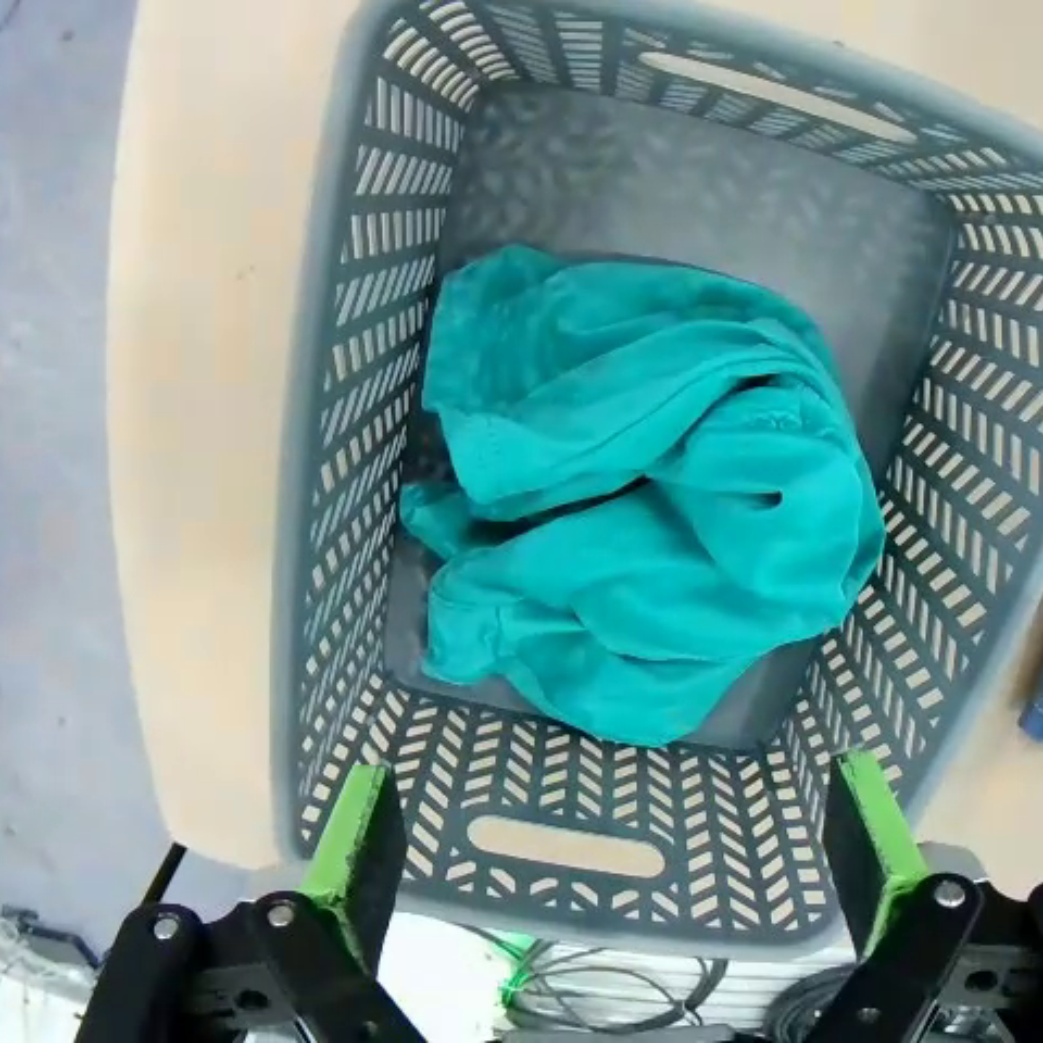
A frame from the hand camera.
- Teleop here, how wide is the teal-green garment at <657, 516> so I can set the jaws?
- 13.9 cm
